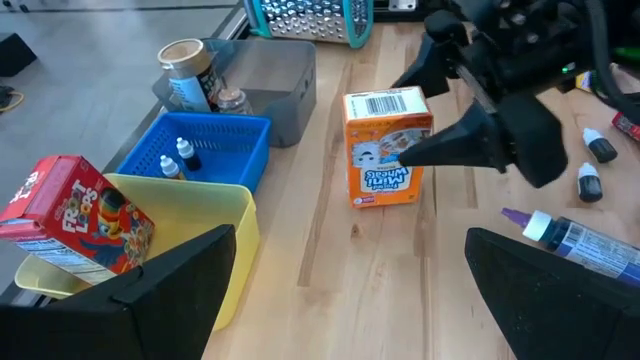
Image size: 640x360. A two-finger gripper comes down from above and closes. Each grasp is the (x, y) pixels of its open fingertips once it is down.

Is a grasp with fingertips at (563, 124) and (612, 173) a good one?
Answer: No

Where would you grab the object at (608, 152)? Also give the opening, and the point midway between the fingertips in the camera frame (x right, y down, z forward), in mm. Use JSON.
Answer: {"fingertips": [[582, 128], [606, 165]], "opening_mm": 61, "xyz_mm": [319, -43, 377]}

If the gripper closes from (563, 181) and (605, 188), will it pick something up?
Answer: Yes

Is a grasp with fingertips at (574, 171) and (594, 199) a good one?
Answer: No

